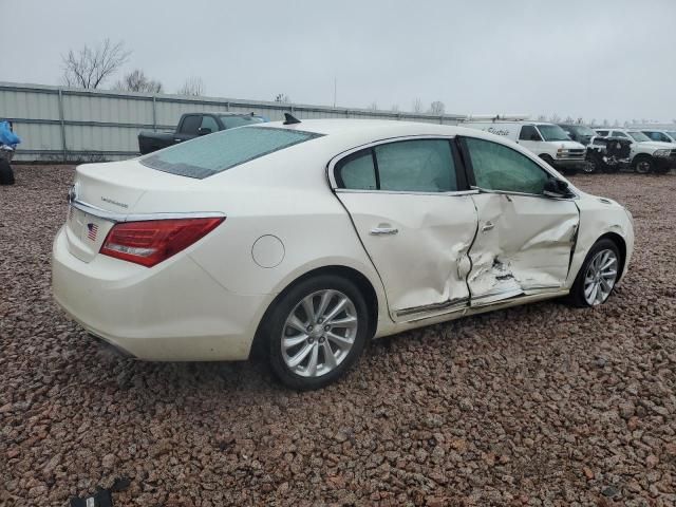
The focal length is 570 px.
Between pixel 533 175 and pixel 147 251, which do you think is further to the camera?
pixel 533 175

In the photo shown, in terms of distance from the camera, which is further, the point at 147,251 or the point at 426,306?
the point at 426,306

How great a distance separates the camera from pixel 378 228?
3225 mm

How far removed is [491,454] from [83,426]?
2.02m

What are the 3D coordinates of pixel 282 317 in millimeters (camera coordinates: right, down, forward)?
(-284, 327, 2922)

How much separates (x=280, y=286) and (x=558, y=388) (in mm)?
1823

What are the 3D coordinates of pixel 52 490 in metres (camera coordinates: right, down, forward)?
(-1.21, 1.00, 2.42)

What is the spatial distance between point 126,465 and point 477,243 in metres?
2.46

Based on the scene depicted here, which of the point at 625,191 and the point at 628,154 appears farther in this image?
the point at 628,154

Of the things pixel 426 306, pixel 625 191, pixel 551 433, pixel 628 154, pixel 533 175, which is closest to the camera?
pixel 551 433

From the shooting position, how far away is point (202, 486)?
2477 millimetres

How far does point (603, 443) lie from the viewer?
9.44 ft

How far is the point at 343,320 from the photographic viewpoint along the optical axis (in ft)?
10.5

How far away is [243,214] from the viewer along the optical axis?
9.11 ft

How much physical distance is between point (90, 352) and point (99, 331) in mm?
966

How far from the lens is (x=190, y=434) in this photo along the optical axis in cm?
283

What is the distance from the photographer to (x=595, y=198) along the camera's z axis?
4.71m

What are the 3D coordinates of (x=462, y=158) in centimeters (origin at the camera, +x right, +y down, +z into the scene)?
(83, -63, 382)

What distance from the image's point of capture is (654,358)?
152 inches

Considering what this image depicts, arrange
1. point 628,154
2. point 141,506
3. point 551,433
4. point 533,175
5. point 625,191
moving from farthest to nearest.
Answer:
point 628,154, point 625,191, point 533,175, point 551,433, point 141,506

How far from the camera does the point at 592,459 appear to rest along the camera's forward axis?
8.99 feet

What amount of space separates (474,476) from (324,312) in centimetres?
112

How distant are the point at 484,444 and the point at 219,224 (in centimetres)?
170
